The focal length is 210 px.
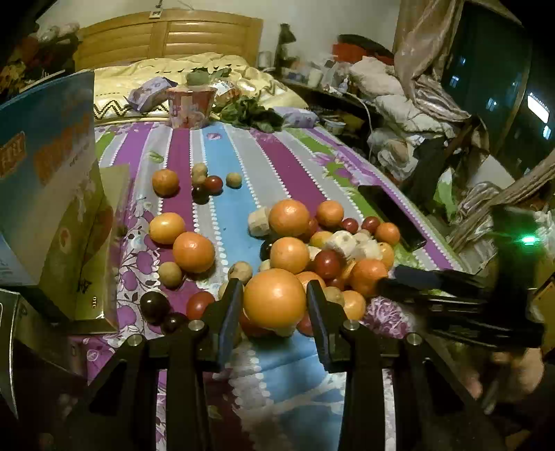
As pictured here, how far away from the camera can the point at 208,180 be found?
289 mm

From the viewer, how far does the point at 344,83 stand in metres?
1.21

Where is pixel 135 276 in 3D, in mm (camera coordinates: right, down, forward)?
(-132, 42, 164)

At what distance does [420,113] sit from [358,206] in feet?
3.73

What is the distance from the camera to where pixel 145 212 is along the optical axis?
219 mm

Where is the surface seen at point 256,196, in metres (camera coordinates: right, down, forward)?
(-0.031, -0.053, 0.315)

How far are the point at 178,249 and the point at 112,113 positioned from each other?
0.55 meters

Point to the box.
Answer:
[52,180]

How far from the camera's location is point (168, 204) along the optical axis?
0.26m

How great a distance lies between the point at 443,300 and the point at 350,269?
0.367 feet

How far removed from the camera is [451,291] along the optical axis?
0.526 ft

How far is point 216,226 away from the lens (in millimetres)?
256

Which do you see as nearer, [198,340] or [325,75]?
[198,340]

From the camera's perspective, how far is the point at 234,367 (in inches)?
5.83

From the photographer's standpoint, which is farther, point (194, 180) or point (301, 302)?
point (194, 180)

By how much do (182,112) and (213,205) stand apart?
1.012ft

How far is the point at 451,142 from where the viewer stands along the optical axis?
0.87 meters

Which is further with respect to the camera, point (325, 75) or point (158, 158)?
point (325, 75)

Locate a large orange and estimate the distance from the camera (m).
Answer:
[274, 298], 0.104 m
